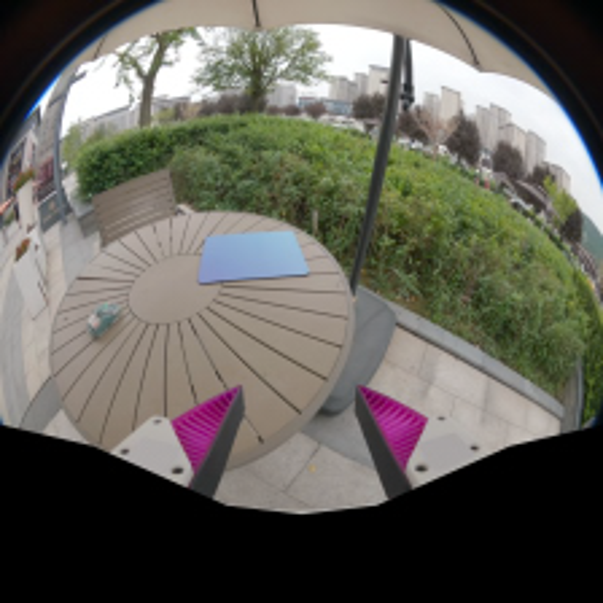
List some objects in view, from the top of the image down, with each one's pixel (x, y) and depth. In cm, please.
- black umbrella pole: [383, 138], 68.8 cm
- brown wooden chair: [135, 203], 92.9 cm
- blue rectangular mat: [262, 254], 59.1 cm
- gray umbrella base: [375, 324], 133.7 cm

